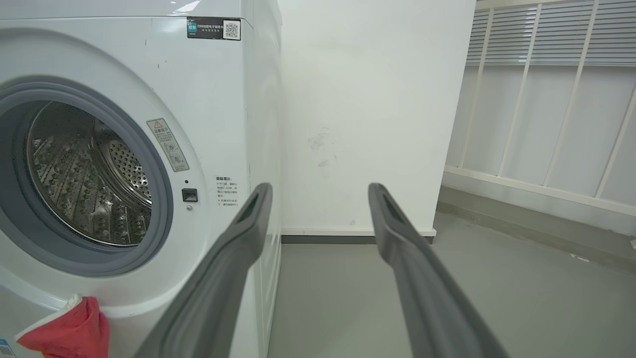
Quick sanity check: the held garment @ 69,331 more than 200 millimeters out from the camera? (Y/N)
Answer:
Y.
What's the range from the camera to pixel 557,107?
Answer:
Around 1208 millimeters.
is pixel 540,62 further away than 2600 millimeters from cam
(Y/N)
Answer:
N.
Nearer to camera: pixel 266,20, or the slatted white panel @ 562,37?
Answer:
Pixel 266,20.
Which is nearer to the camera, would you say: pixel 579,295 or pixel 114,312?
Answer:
Pixel 114,312.
